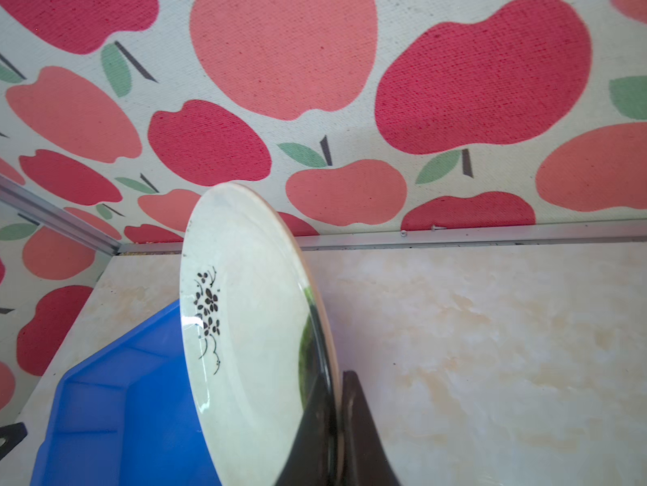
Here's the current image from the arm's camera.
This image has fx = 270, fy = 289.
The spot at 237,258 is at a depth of 15.5 centimeters.
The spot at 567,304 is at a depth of 30.0 centimeters.
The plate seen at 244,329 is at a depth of 16.1 centimeters.
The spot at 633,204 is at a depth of 31.4 centimeters.
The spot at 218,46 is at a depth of 27.0 centimeters.
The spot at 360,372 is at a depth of 35.0 centimeters.
